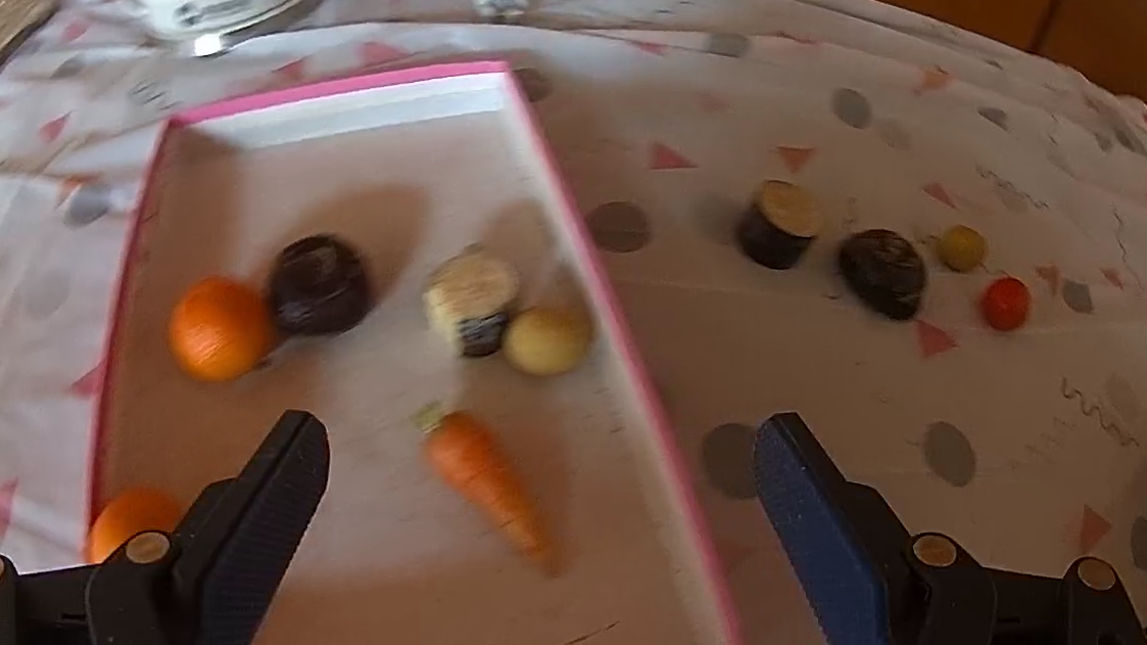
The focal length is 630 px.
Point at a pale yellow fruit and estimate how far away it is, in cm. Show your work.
Pixel: (546, 339)
Edge pixels: (504, 335), (589, 347)
Size in pixels = √((589 - 504)² + (347 - 335)²) = 86 px
True size ≈ 3.0 cm
Depth = focal length · true size / size in pixels = 630 · 3.0 / 86 = 22.0 cm
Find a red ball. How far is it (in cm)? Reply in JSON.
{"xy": [1006, 301], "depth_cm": 25.8}
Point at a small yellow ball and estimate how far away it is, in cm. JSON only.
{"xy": [961, 245], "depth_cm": 28.5}
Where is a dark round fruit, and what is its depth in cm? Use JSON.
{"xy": [321, 283], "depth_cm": 22.4}
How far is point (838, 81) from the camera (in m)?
0.38
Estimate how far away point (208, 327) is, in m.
0.20
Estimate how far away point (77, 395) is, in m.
0.21
